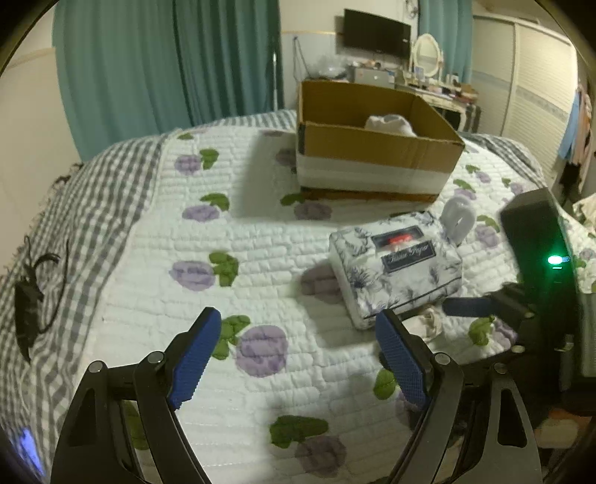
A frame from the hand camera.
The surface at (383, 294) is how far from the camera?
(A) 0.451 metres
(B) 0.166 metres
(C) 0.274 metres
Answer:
(B)
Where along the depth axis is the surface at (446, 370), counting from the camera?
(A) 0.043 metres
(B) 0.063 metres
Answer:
(B)
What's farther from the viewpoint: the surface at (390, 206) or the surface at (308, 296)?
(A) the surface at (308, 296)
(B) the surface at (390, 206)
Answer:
(B)
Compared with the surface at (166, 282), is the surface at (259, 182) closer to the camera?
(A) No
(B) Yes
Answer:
(A)
